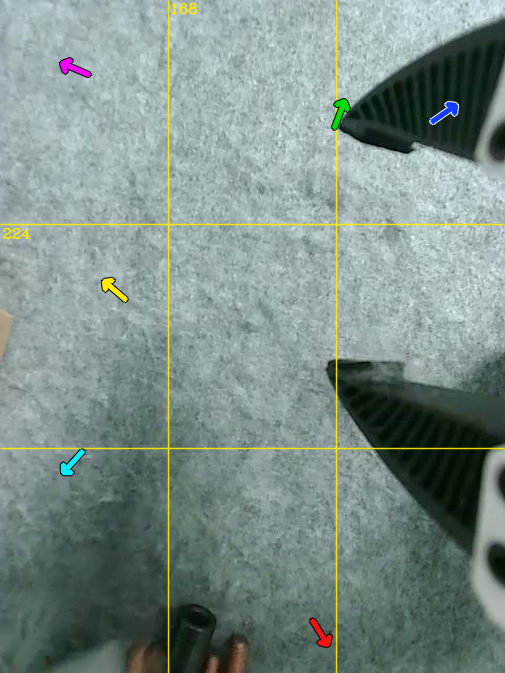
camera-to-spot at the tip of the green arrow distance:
235mm
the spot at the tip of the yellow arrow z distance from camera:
223mm
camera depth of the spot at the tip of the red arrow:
229mm
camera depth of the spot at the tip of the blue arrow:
84mm
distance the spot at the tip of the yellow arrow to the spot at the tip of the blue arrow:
176mm
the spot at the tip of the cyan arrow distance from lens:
220mm
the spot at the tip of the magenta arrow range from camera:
224mm
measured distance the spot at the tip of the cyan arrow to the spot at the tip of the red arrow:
150mm
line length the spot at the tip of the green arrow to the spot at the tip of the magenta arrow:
136mm
